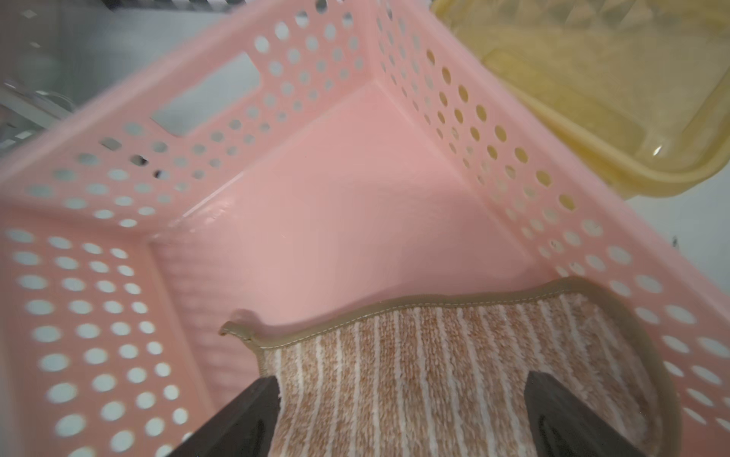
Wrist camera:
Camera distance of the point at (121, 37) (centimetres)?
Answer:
Its depth is about 28.7 centimetres.
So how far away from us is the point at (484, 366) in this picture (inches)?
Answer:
Maybe 6.5 inches.
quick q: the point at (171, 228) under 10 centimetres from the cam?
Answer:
No
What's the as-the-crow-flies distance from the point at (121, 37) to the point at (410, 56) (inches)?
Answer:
Best guess: 13.4 inches.
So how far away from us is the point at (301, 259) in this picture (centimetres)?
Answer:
Depth: 19.5 centimetres.
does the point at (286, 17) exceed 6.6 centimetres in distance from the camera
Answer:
Yes
